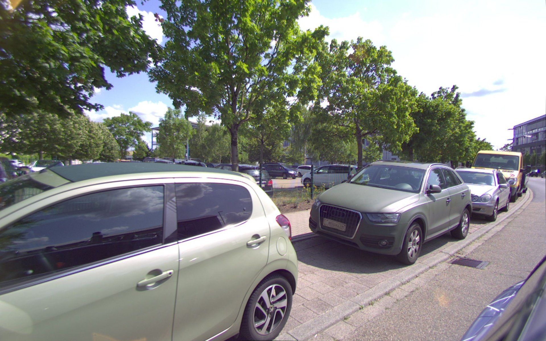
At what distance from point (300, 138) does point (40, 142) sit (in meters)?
27.4

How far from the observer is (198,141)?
4893 centimetres

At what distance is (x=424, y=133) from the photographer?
20.6 meters

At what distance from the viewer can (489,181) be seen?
10.7 metres

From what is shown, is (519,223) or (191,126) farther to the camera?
(191,126)

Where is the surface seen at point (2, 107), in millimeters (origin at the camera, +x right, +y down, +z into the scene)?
(-6699, -1438, 7087)

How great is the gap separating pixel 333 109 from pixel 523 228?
464 inches

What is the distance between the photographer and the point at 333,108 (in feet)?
57.8

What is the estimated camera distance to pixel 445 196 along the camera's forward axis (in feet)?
17.1

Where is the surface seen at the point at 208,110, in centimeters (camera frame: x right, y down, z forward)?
(-190, -171, 877)

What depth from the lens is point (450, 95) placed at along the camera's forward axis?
82.2 feet

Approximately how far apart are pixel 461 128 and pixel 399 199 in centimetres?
2633

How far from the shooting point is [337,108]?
1763 centimetres

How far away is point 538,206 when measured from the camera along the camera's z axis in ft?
37.2

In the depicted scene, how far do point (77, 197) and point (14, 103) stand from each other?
8911mm

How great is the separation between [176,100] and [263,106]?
2522 mm

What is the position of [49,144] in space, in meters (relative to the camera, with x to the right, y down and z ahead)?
(-16.45, -1.65, 21.13)

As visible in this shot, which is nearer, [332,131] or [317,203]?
[317,203]

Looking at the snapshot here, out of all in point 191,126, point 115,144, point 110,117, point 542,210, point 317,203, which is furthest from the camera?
point 110,117

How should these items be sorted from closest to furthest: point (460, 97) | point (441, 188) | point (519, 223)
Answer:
point (441, 188) → point (519, 223) → point (460, 97)

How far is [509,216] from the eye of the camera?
9.02 m

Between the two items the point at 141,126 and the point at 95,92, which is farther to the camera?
the point at 141,126

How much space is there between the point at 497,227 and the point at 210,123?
28.2 ft
